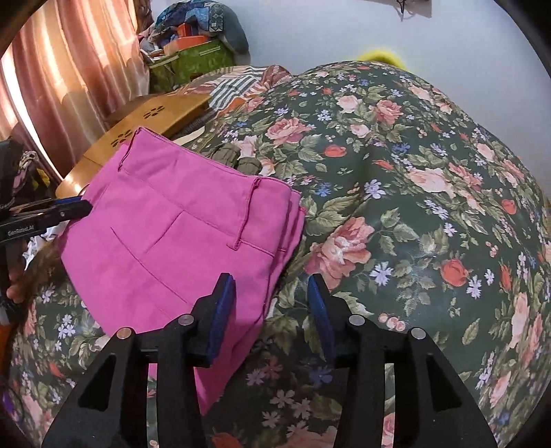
Q1. Quick one: depth of the green box near x=193, y=62?
A1. 37.0 inches

Q2. Depth reading at the floral bedspread near x=396, y=179?
A2. 6.6 inches

Q3. is point x=252, y=197 behind point x=353, y=61 depth-wise
Yes or no?
A3. no

